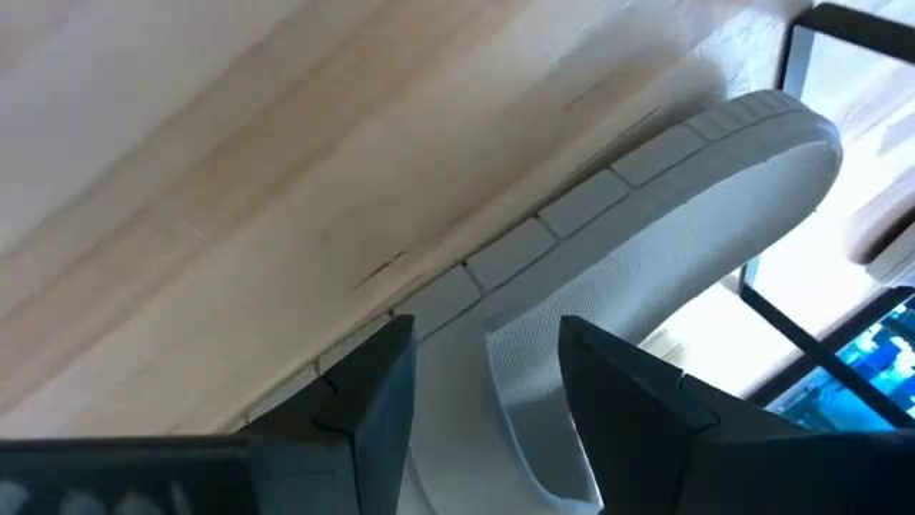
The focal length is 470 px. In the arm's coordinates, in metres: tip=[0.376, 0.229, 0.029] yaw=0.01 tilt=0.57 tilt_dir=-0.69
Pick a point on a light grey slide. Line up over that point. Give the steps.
Light grey slide: pixel (729, 170)
Spot straight below the gripper: (441, 252)
Offset right in the picture ≈ 0.074 m
Offset up in the picture ≈ 0.020 m
Picture right, in the arm's axes = (cos(yaw), sin(yaw)) = (cos(0.01), sin(0.01)) = (1.000, 0.010)
Picture up, in the arm's axes = (-sin(yaw), cos(yaw)) = (-0.010, 1.000)
Move = offset right × picture right + offset up × picture up = 0.074 × (1.000, 0.010) + 0.020 × (-0.010, 1.000) = (0.074, 0.021) m
New position = tip + move = (0.376, 0.229) + (0.074, 0.021) = (0.450, 0.250) m
Distance to move = √(0.074² + 0.021²) = 0.077 m
Already lined up (within 0.02 m)? 0.077 ≥ 0.02, so no
